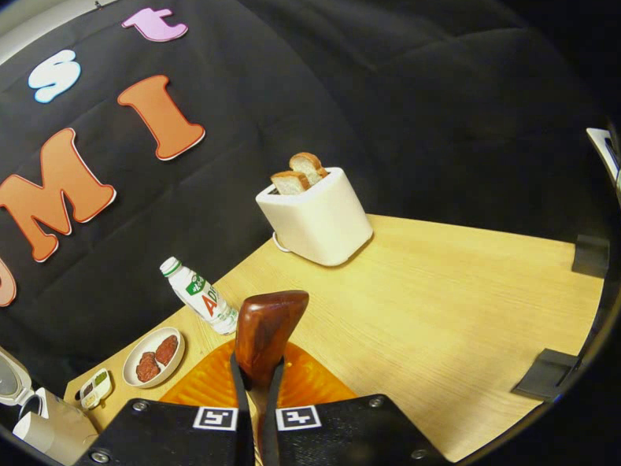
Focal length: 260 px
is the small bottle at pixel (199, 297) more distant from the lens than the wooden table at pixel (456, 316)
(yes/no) yes
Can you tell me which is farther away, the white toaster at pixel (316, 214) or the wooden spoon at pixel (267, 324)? the white toaster
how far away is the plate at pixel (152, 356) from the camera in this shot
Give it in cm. approximately 42.5cm
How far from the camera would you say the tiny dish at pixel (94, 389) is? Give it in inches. approximately 13.6in
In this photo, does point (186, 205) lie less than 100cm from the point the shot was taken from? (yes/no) yes
